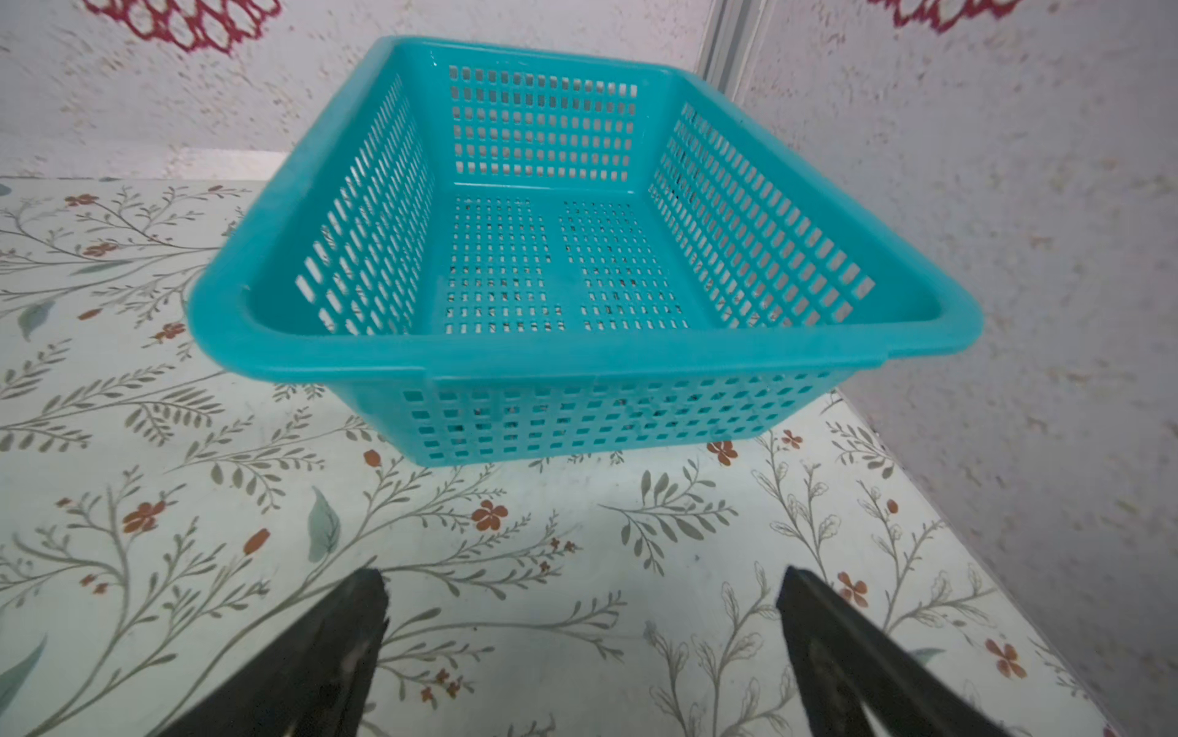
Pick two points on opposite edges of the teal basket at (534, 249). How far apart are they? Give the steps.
Physical size ≈ 26.1 cm
Edge pixels: (235, 232), (979, 312)
Size in the image = √((979 − 235)² + (312 − 232)²) = 748 px
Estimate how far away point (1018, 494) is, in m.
0.23
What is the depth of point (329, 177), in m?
0.17
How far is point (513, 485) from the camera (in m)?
0.20
